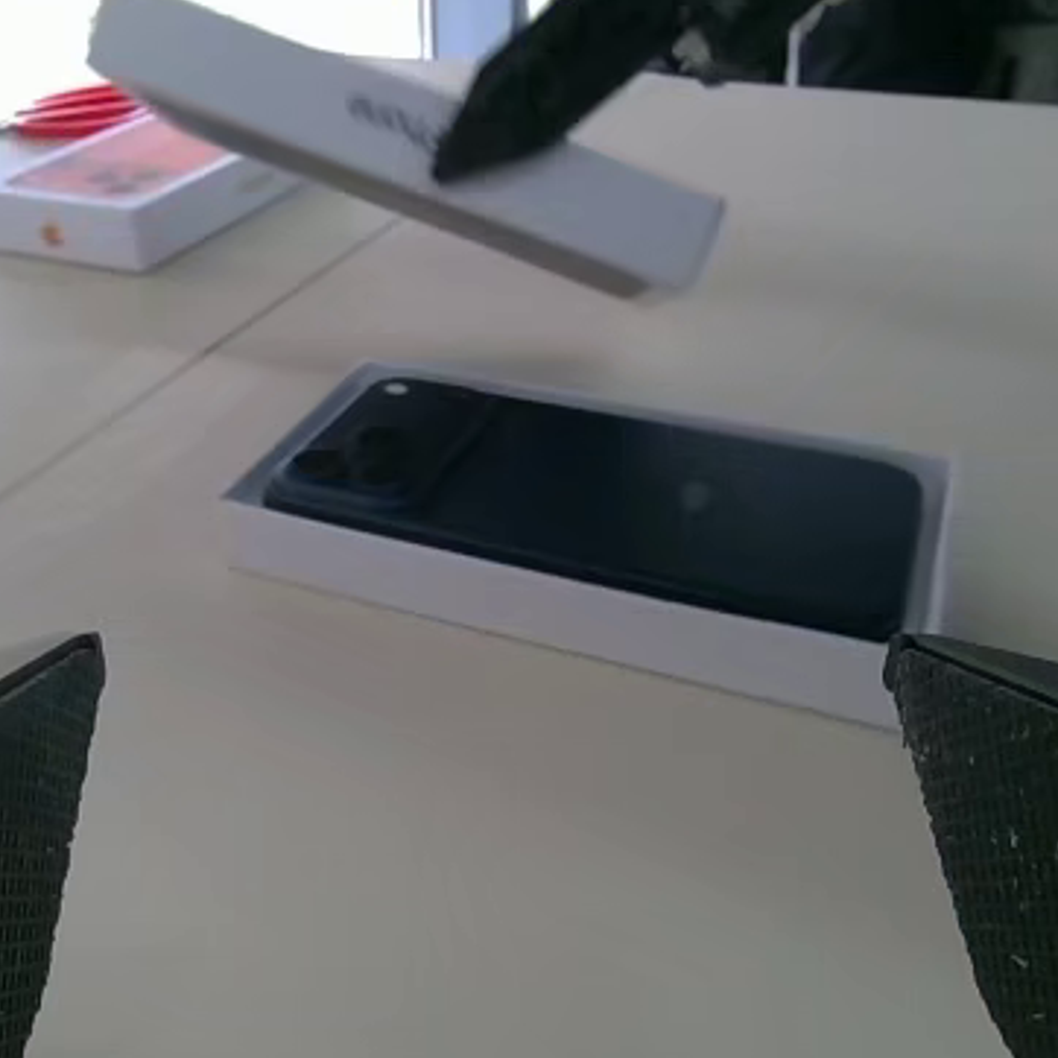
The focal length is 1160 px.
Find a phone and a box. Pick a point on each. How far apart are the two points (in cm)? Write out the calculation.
Phone: pixel (822, 507), depth ≈ 28.0 cm
Box: pixel (778, 661), depth ≈ 24.8 cm
Difference across the image ≈ 4.1 cm
Depth difference = 28.0 − 24.8 = 3.2 cm
Straight-line distance = √(difference across the image² + depth difference²) = √(4.1² + 3.2²) = 5.2 cm
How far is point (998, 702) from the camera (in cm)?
8.5
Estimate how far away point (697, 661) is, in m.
0.258
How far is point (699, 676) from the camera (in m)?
0.259
